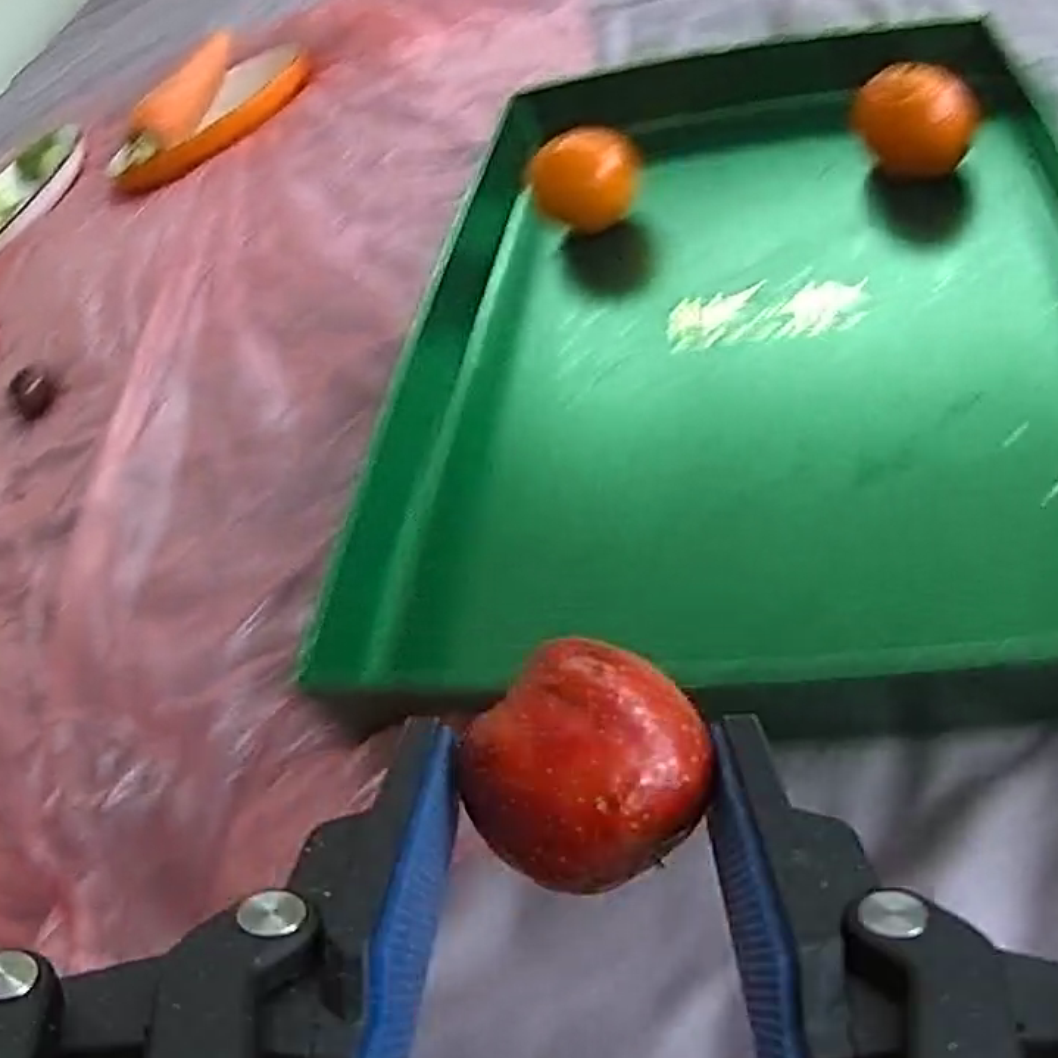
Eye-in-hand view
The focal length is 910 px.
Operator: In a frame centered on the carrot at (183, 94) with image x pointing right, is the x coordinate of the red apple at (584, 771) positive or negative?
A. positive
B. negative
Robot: A
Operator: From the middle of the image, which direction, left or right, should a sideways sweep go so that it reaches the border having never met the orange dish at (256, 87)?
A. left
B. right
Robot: B
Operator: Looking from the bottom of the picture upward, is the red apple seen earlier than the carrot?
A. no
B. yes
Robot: B
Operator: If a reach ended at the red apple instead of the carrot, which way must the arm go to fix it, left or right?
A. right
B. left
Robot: B
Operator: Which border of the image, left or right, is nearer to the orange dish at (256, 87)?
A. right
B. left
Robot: B
